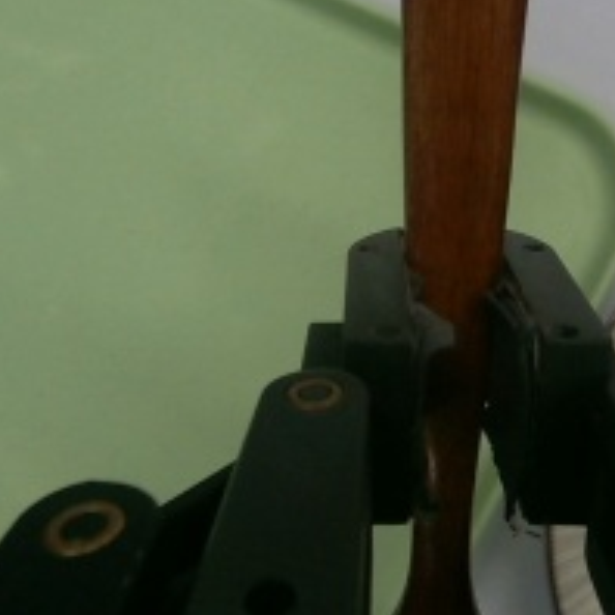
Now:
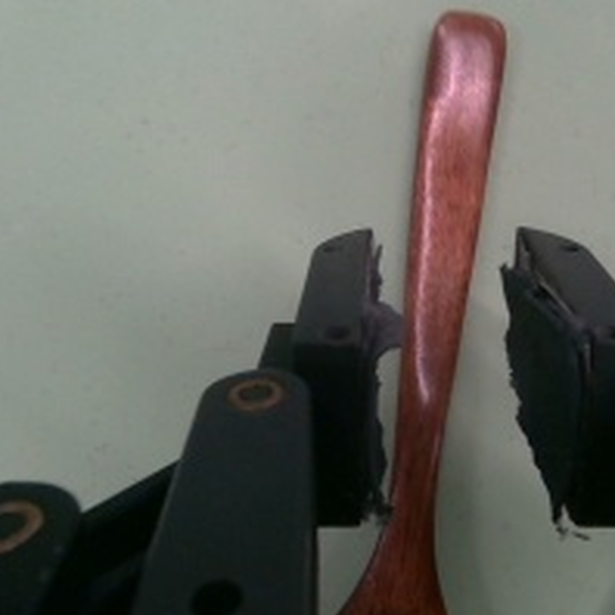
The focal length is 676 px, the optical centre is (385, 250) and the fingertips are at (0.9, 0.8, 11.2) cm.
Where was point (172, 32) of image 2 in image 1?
[147, 169]
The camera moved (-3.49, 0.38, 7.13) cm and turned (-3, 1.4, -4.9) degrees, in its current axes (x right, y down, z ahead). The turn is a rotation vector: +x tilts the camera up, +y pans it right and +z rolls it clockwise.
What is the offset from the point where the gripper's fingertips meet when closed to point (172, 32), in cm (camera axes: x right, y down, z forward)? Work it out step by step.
Match in image 1: (147, 169)
Lens distortion: small
With the camera's turn undone = (147, 169) rotated by (3, -1.4, 4.9) degrees = (136, 111)
Parallax in y = 111 − 32 = 79 px
Pixels from centre = 111 − 250 = -139 px
Depth = (focal length × move down − pixels from centre × move ahead) ÷ parallax = (676 × 0.38 − (-139) × 7.13) ÷ 79 = (256.88 − (-991.07)) ÷ 79 = 1247.95 ÷ 79 = 15.8 cm
Right of the camera = (x − centre x) × depth ÷ focal length = (172 − 385) × 15.8 ÷ 676 = -5.0 cm
Down from the camera = (y − centre y) × depth ÷ focal length = (32 − 250) × 15.8 ÷ 676 = -5.1 cm
From the fingertips = (right, down, depth) − fingertips = (-5.0, -5.1, 15.8) − (0.9, 0.8, 11.2) = (-5.9, -5.9, 4.6) cm
Would closing now pinch that exact spot? no
